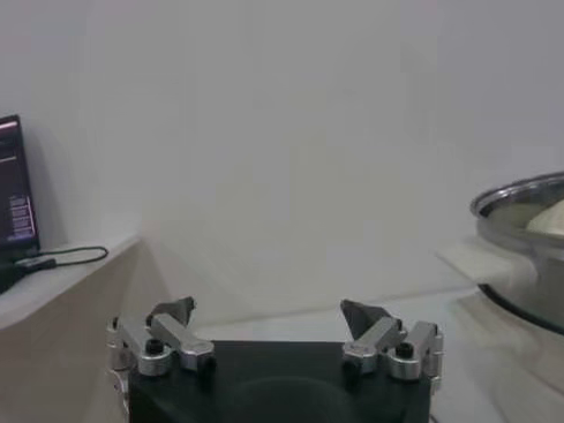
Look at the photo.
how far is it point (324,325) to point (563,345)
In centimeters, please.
approx. 38.9 cm
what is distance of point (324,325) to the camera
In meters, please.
approx. 0.640 m
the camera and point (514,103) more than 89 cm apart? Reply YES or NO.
NO
